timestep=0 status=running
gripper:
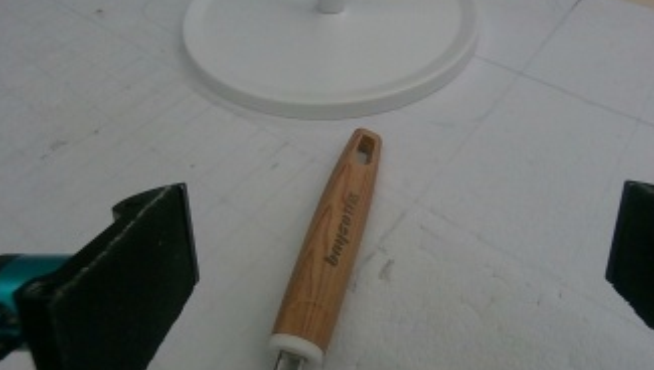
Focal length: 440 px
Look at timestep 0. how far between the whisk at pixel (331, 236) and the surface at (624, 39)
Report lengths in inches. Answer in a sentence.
The whisk at pixel (331, 236) and the surface at (624, 39) are 10.1 inches apart.
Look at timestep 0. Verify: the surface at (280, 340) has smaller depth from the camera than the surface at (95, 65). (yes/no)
Yes
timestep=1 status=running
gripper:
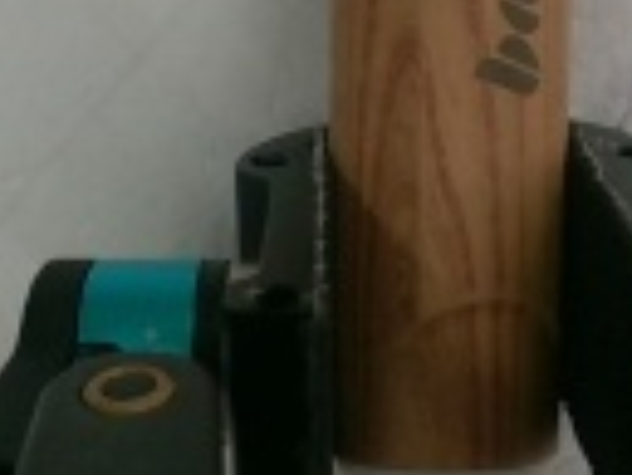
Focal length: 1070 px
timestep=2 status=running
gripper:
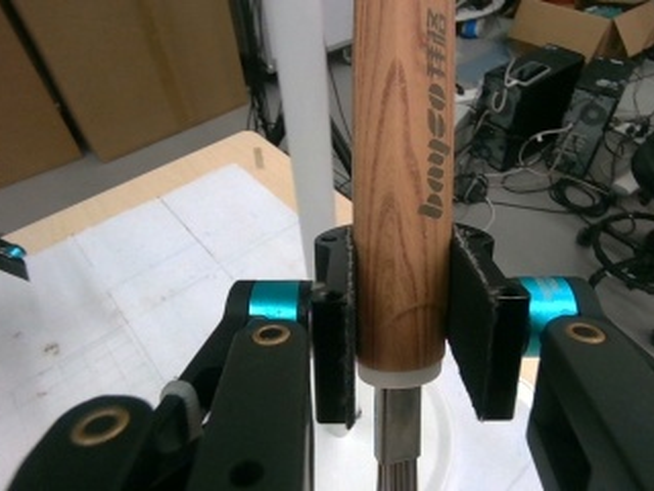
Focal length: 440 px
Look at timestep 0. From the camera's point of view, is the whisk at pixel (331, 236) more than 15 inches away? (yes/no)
No
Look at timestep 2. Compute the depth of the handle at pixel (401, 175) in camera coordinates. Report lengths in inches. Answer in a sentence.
As far as I can tell, the handle at pixel (401, 175) is 3.4 inches from the camera.
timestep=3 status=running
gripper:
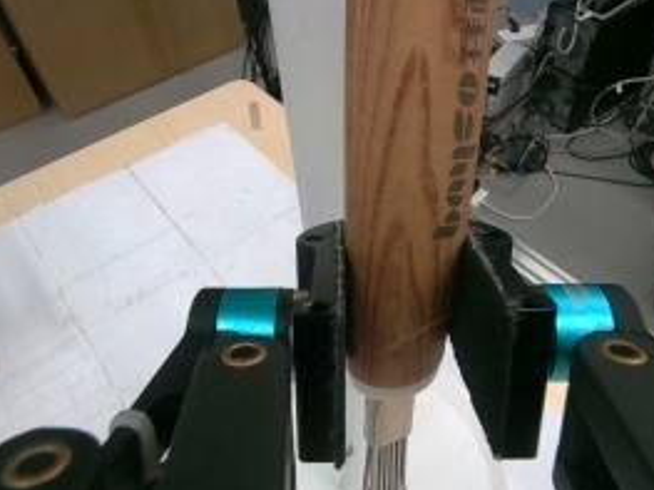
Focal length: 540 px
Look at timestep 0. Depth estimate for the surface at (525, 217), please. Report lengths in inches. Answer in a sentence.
The distance between the camera and the surface at (525, 217) comes out to 8.0 inches.
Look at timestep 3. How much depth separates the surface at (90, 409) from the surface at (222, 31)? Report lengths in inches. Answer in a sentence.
The distance from the camera to the surface at (222, 31) minus the distance to the surface at (90, 409) comes out to 62.7 inches.
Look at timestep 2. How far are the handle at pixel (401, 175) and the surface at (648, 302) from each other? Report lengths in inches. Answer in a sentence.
Going straight from the handle at pixel (401, 175) to the surface at (648, 302) covers 59.2 inches.
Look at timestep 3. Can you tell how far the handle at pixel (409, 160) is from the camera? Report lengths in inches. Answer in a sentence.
The camera sees the handle at pixel (409, 160) at a depth of 3.3 inches.
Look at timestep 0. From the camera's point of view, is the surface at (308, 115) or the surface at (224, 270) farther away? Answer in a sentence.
Of the surface at (224, 270) and the surface at (308, 115), the one sitting further away is the surface at (308, 115).
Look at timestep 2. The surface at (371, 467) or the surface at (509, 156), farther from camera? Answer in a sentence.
Between the surface at (371, 467) and the surface at (509, 156), the one lying at greater depth is the surface at (509, 156).
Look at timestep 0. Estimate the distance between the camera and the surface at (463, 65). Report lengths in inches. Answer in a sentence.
The camera is separated from the surface at (463, 65) by 10.7 inches.
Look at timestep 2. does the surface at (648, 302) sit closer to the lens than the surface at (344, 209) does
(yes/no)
No
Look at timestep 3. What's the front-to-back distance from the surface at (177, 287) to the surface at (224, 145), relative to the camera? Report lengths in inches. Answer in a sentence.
The front-to-back separation from the surface at (177, 287) back to the surface at (224, 145) is 5.5 inches.
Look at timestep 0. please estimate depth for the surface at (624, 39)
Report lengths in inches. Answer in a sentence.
From the lens, the surface at (624, 39) is about 11.2 inches away.
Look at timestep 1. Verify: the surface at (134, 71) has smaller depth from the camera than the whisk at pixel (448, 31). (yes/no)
No
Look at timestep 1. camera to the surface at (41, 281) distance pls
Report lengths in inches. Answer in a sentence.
From where the picture was taken, the surface at (41, 281) is about 3.2 inches away.
